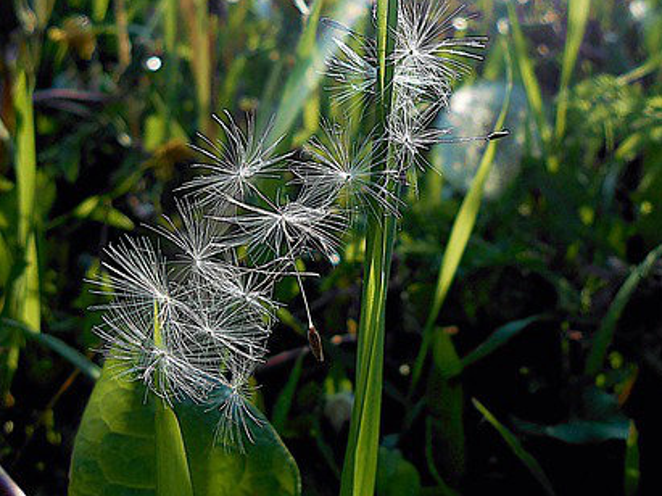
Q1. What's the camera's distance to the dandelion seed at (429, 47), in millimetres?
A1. Close to 171 millimetres.

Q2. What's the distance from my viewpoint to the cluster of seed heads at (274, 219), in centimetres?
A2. 17.0 centimetres from the camera.

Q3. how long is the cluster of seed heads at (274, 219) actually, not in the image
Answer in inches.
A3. About 2.3 inches.

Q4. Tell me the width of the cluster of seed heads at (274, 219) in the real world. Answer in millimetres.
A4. Approximately 21 millimetres.

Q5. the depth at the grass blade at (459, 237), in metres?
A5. Roughly 0.232 metres.

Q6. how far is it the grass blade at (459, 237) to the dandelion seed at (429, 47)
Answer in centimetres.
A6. About 6.6 centimetres apart.

